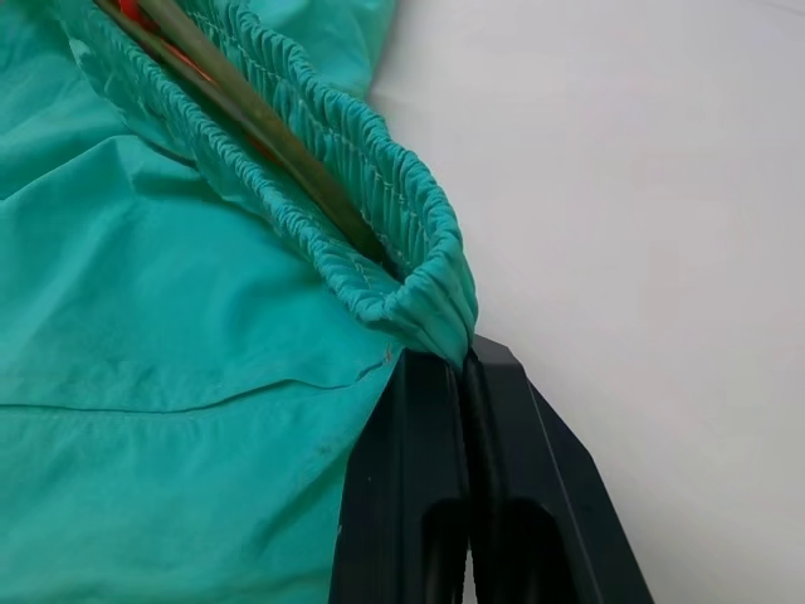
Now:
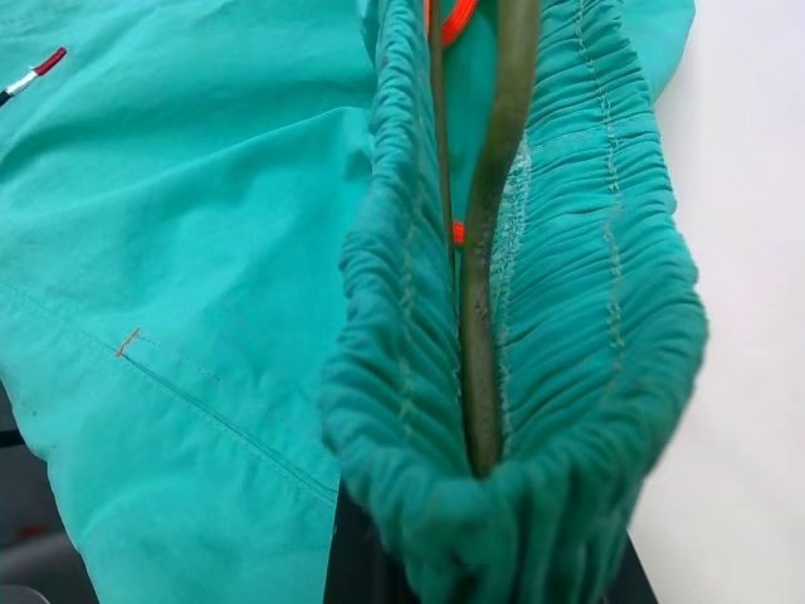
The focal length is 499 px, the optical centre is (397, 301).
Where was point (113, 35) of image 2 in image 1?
out of view
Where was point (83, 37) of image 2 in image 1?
out of view
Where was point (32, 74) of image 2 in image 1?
out of view
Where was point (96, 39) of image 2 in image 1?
out of view
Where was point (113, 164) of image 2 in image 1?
out of view
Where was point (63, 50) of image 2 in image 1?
out of view
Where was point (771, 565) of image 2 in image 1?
out of view
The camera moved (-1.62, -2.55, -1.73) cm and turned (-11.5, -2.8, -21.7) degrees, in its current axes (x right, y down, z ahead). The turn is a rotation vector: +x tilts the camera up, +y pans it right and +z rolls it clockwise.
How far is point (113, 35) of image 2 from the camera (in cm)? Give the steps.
Same point in image 1: out of view, so can't triangulate
Depth by eye ≈ 19.2 cm
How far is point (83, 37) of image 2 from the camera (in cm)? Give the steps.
Same point in image 1: out of view, so can't triangulate
Depth by eye ≈ 19.8 cm
